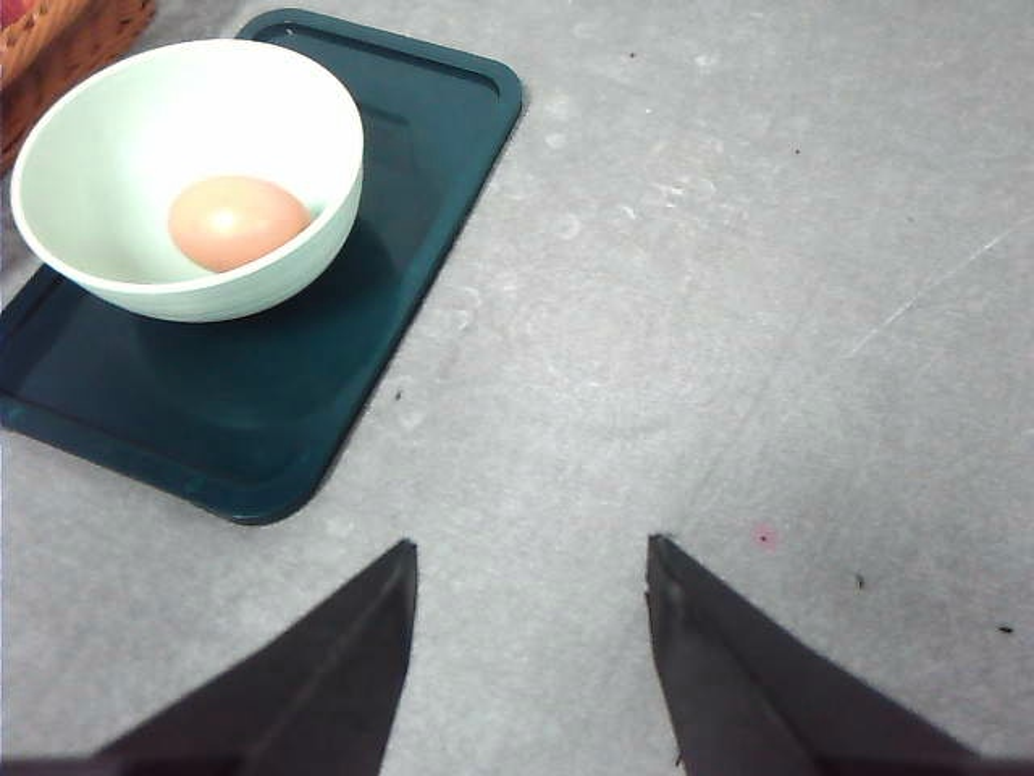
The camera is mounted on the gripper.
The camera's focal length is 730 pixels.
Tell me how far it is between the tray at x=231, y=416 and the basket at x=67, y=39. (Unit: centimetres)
About 20.6 centimetres apart.
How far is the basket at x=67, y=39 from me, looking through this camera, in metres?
The depth is 0.345 metres.
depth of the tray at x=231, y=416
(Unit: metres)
I'd say 0.301 metres.
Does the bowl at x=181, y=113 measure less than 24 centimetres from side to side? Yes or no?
yes
